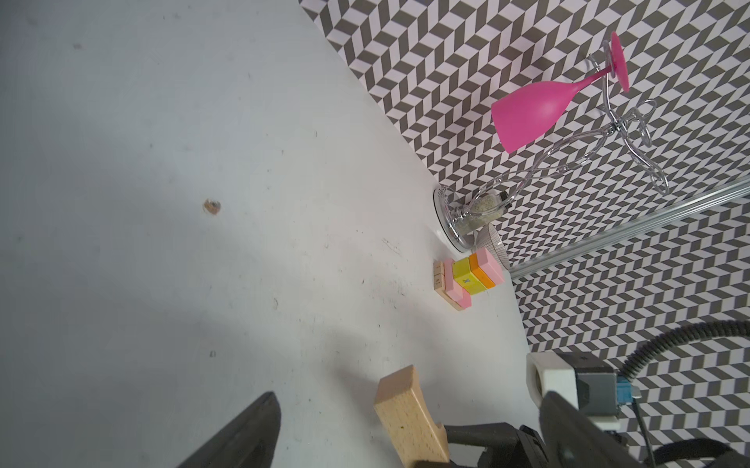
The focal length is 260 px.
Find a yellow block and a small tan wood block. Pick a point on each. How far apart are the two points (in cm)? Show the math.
Yellow block: at (465, 277), depth ≈ 40.5 cm
Small tan wood block: at (418, 436), depth ≈ 17.9 cm
Difference in the image plane ≈ 12.0 cm
Depth difference = 40.5 - 17.9 = 22.6 cm
Straight-line distance = √(difference in the image plane² + depth difference²) = √(12.0² + 22.6²) = 25.6 cm
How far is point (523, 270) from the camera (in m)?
0.93
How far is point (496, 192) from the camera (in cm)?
69.9
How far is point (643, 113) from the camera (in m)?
0.55
